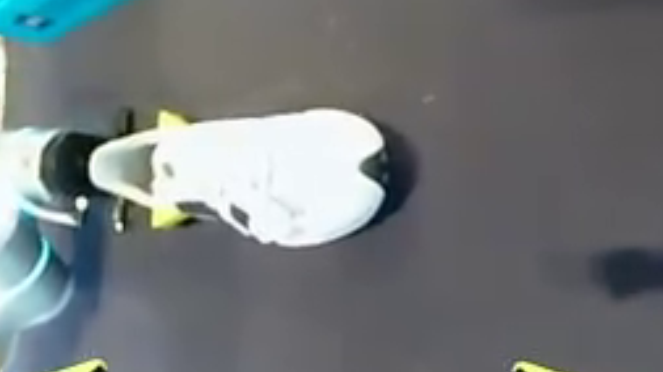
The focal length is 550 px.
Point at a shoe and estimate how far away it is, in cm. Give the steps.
Position in the image: (294, 182)
Opposite edges: (233, 121), (245, 233)
Size in pixels = √((245 - 233)² + (233 - 121)²) = 113 px
True size ≈ 9.0 cm
Depth = focal length · true size / size in pixels = 550 · 9.0 / 113 = 43.8 cm
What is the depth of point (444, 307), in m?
0.40
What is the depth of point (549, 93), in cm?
35.4
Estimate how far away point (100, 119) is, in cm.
71.9
